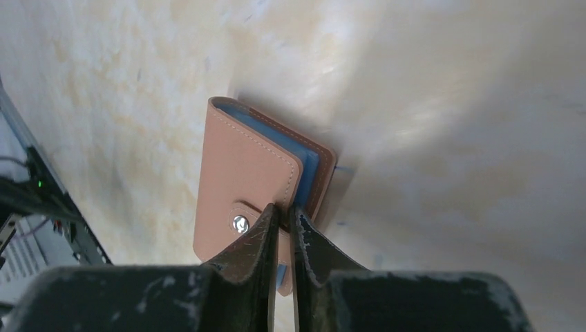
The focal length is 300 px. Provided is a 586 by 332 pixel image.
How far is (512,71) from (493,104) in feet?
0.04

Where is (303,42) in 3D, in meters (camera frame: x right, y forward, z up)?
(0.004, 0.137, 0.058)

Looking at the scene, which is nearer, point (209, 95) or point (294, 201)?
point (294, 201)

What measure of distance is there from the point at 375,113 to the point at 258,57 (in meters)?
0.07

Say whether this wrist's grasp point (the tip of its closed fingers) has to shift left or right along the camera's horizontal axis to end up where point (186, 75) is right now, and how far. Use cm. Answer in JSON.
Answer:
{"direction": "left", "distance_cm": 6.8}

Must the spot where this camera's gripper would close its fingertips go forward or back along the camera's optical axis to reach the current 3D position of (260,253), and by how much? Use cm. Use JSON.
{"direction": "back", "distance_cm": 6.5}

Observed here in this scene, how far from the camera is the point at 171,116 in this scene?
22.4 centimetres

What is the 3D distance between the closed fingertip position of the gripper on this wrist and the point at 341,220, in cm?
2.9

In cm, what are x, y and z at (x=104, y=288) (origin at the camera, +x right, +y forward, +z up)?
(-2.0, 3.2, -1.3)

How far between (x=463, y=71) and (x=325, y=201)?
0.272 feet

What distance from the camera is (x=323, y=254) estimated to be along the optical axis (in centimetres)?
8.4

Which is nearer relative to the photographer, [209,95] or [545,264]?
[545,264]

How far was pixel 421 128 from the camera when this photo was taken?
0.375 ft

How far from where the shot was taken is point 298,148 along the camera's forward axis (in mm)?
139

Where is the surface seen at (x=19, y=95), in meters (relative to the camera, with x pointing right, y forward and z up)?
(-0.486, 0.525, 0.128)

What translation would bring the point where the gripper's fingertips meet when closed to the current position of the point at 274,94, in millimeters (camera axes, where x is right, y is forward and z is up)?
(-6, 7, 59)

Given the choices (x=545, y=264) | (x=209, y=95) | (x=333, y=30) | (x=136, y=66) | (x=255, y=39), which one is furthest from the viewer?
(x=136, y=66)

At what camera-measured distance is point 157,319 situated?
30mm

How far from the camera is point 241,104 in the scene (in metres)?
0.17

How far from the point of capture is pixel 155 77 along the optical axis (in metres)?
0.23

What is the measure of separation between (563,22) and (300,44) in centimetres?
9.2

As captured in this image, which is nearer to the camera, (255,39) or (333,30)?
(333,30)

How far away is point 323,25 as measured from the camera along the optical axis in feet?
0.42

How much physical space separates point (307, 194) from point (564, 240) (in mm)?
93

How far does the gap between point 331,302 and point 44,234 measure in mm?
883

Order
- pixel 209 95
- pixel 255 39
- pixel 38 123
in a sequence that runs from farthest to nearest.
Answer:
pixel 38 123, pixel 209 95, pixel 255 39

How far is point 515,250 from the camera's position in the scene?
104 mm
